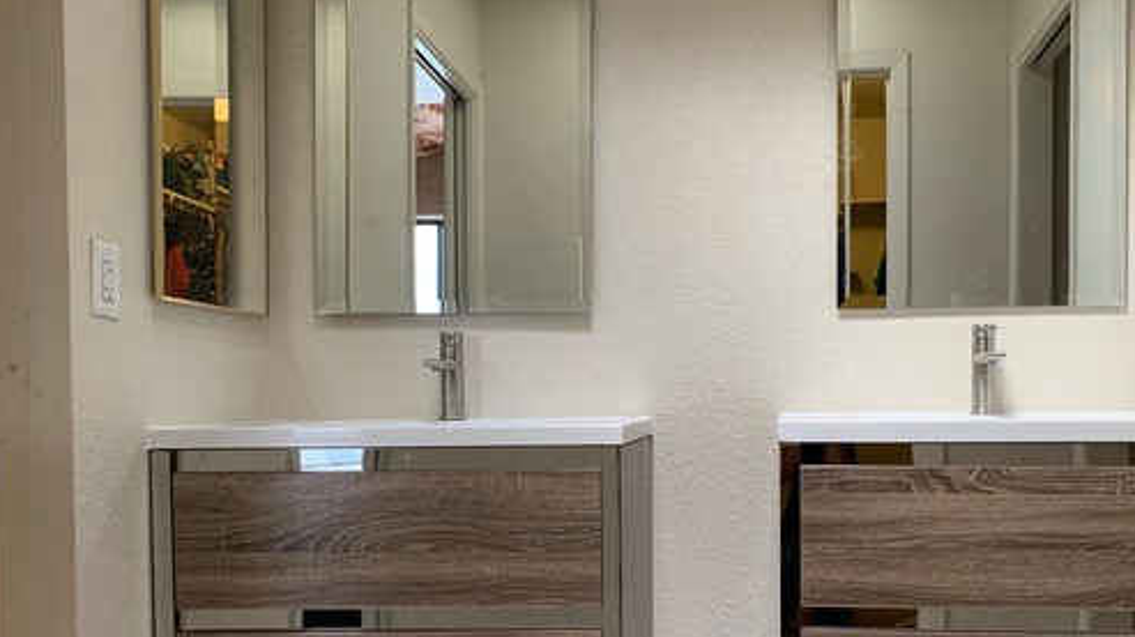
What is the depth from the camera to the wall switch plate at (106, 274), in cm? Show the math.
Edges: (105, 241), (105, 319)
True size across the line of sight ≈ 12.0 cm
Size in the image = 319 - 241 = 78 px
Focal length ≈ 1030 px
Depth = focal length * true size / size in the image = 1030 * 12.0 / 78 = 158.5 cm
